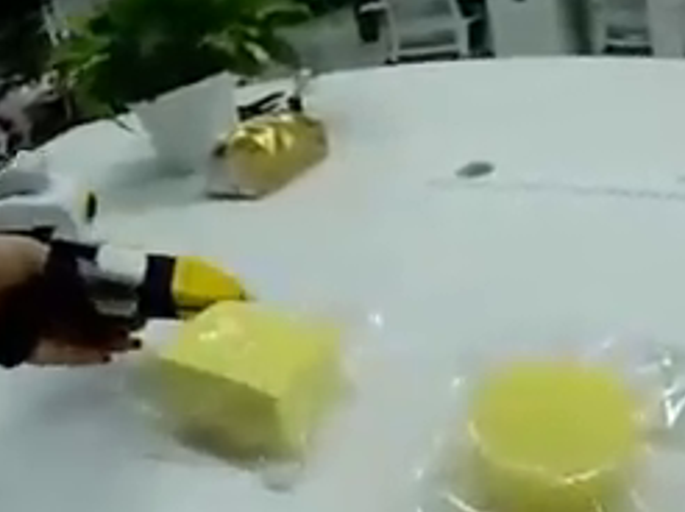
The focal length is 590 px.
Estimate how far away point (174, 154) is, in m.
0.798
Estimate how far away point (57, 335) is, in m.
0.341
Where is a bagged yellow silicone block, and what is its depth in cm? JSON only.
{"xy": [246, 379], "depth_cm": 30.3}
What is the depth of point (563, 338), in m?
0.341
